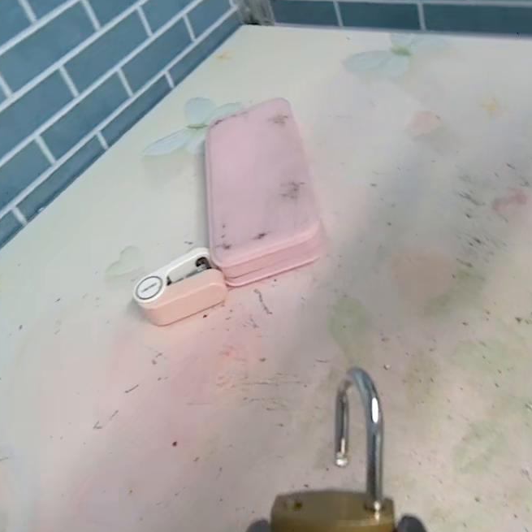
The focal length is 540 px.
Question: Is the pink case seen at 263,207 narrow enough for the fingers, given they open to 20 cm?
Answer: Yes

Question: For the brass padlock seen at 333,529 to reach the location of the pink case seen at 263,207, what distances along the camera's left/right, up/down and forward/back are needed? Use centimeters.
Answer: Left: 5.6 cm / up: 6.0 cm / forward: 35.2 cm

